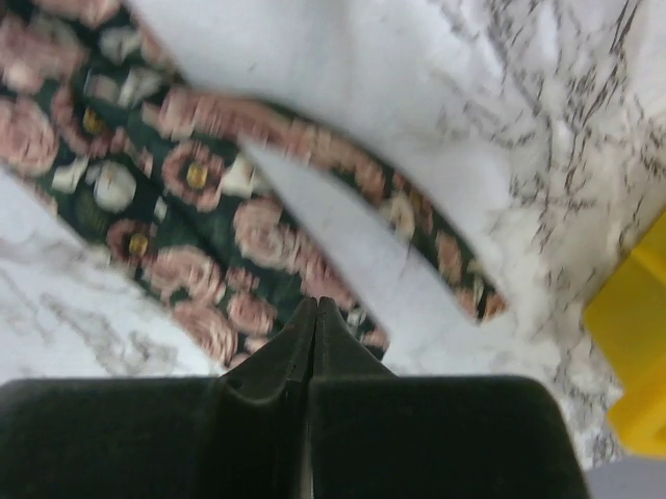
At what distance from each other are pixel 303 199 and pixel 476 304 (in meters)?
0.098

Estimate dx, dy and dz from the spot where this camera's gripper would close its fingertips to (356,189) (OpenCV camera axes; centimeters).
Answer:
(1.4, -4.3, 0.7)

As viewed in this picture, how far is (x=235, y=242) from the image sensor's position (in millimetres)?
164

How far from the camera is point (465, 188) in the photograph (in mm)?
158

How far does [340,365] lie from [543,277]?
138 millimetres

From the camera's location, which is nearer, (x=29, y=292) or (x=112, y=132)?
(x=112, y=132)

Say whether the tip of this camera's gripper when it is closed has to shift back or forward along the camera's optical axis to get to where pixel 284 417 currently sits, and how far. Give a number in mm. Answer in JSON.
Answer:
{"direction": "back", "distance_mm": 99}

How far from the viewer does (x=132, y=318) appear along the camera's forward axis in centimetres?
19.0

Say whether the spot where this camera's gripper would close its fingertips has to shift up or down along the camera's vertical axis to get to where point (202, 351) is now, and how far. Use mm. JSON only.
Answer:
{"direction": "down", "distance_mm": 31}

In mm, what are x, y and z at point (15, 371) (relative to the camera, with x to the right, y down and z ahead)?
(-166, 62, 209)

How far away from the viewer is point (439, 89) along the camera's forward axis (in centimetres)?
13.6

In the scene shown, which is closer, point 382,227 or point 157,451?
point 157,451

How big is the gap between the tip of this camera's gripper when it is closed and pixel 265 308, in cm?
4.2

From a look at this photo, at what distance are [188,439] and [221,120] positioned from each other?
4.88 inches

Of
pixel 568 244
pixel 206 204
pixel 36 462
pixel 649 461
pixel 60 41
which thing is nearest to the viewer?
pixel 36 462

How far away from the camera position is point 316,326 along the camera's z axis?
11.1 centimetres

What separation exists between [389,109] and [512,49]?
0.043m

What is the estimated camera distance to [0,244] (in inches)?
6.45

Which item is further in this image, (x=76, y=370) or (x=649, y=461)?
(x=649, y=461)

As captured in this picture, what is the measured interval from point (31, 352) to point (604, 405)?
0.323m

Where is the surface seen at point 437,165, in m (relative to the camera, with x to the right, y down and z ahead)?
(0.038, -0.032, 0.152)

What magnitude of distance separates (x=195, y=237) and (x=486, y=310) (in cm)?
13.7

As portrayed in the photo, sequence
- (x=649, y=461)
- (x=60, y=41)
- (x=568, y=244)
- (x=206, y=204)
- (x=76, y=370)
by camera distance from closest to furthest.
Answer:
(x=60, y=41)
(x=206, y=204)
(x=568, y=244)
(x=76, y=370)
(x=649, y=461)

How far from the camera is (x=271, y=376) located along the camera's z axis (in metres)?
0.079

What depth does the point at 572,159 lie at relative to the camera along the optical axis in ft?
0.500

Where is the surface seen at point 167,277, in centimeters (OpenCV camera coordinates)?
(-7.1, 1.1, 17.2)

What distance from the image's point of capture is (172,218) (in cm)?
15.7
